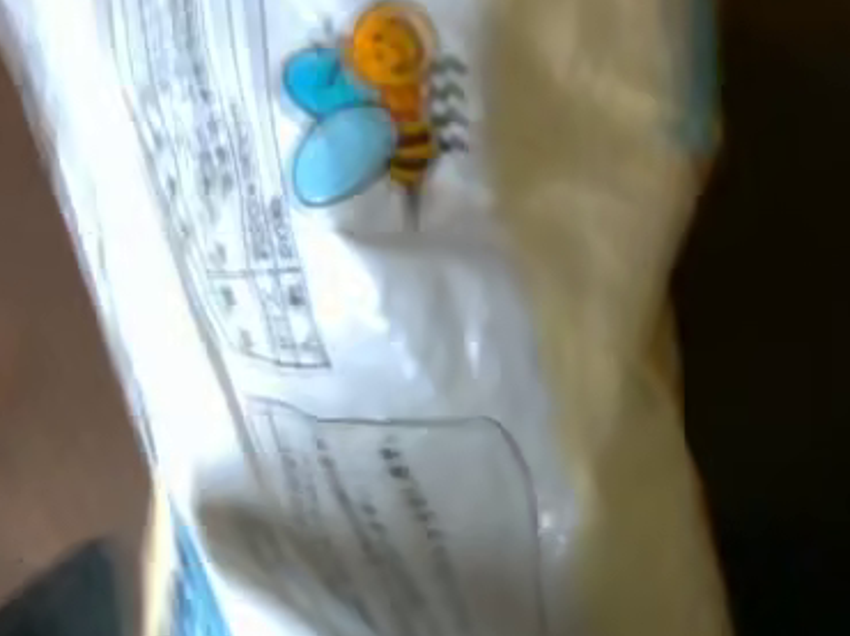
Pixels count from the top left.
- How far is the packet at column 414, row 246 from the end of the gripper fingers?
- 5.0cm
